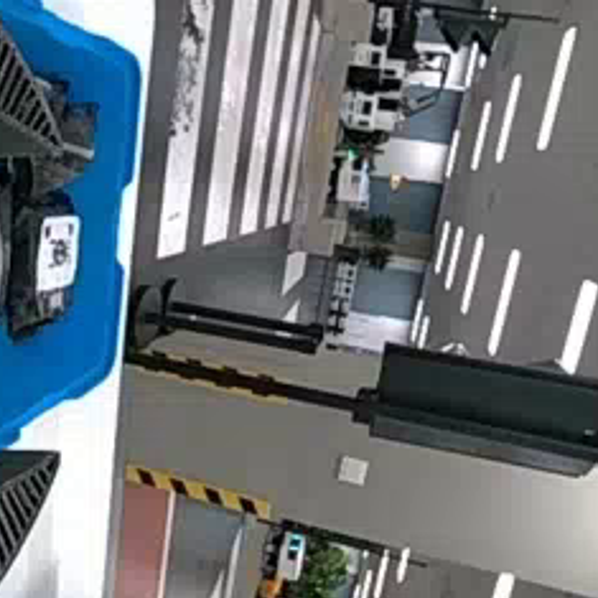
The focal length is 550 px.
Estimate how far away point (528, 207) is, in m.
6.406
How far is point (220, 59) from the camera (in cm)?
316.2
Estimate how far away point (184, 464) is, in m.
2.859
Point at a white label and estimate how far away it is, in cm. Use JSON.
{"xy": [59, 232], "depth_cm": 49.5}
